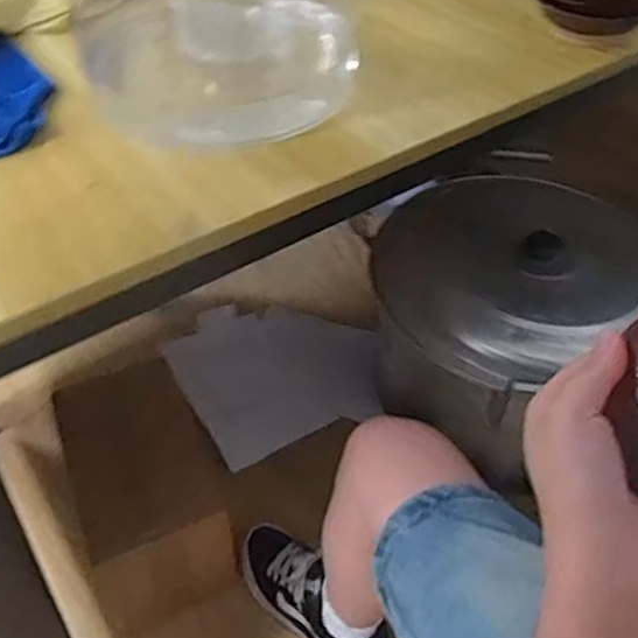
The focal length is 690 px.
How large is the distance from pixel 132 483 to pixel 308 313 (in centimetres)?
49.7

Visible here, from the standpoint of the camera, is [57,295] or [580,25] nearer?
[57,295]

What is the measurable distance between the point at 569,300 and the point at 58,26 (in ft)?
2.337

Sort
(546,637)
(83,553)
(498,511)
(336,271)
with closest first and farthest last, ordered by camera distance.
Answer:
(546,637), (498,511), (83,553), (336,271)

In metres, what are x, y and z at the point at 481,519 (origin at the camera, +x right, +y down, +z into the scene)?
(0.116, 0.142, 0.533)

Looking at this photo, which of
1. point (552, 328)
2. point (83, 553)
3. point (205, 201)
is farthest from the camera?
point (83, 553)

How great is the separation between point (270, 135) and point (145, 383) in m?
0.634

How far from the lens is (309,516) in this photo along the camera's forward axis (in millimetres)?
1120

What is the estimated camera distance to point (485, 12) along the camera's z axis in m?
0.701

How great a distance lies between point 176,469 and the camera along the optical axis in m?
1.078

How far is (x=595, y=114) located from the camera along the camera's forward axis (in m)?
1.099

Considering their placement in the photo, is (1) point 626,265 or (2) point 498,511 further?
(1) point 626,265

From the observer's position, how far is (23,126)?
51.0cm

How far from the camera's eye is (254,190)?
476mm

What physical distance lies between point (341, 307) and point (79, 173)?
94.2 centimetres

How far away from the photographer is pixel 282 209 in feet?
1.541

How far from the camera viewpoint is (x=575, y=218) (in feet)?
3.534

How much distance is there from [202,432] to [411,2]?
0.716m

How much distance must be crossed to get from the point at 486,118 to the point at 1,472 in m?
0.833

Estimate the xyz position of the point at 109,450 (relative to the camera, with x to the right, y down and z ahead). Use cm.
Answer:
(-31.1, 18.8, 103.5)

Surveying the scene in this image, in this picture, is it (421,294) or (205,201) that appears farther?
(421,294)

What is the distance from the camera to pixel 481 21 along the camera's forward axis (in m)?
0.683

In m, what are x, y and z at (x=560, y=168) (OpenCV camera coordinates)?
(0.406, -0.259, 1.161)
